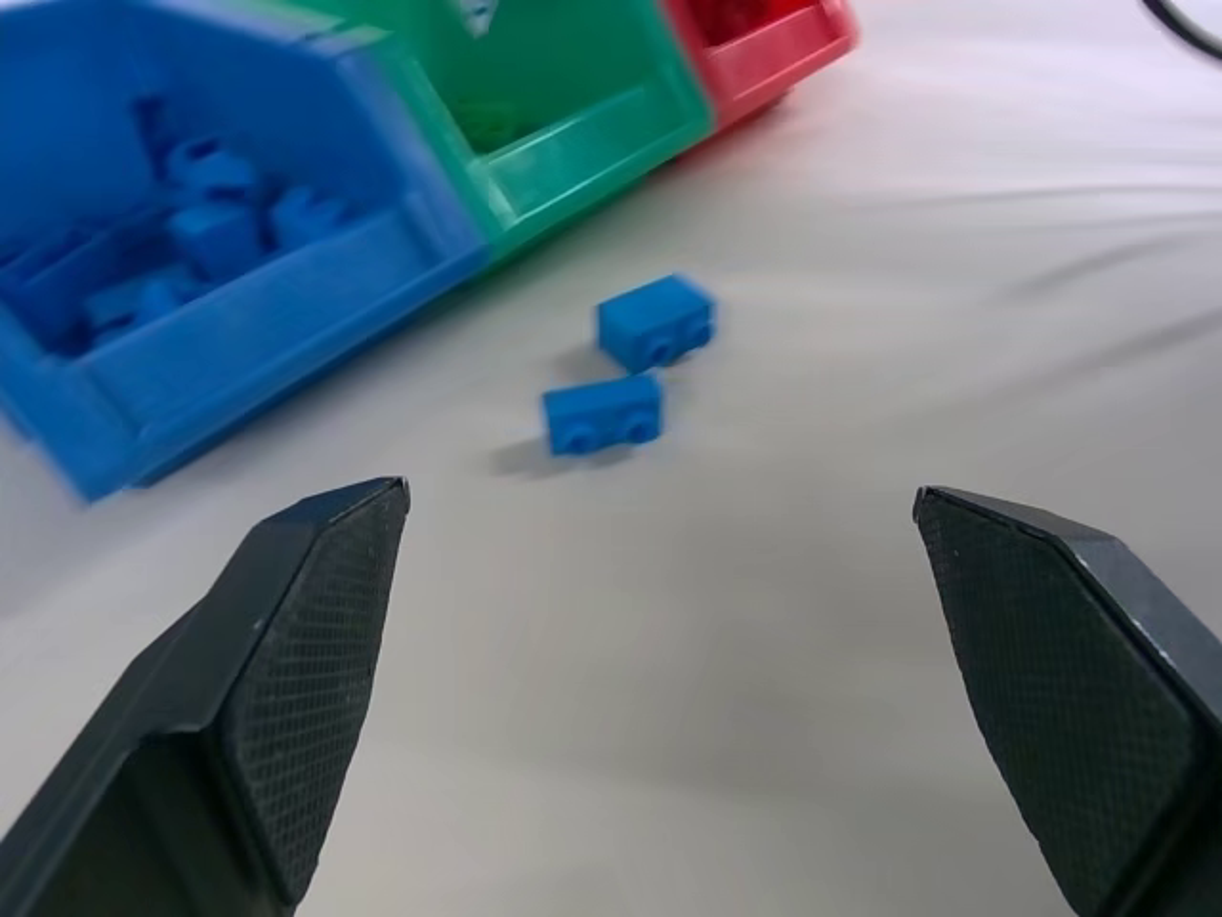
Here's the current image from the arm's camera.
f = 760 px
Can u tell how long the blue block located at (x=659, y=319) is

I make the blue block located at (x=659, y=319) about 1.5 inches.

Distance of the blue block located at (x=659, y=319) from the lens?

Somewhere near 8.7 inches.

What's the camera's distance to the blue bin?

Somewhere near 9.3 inches.

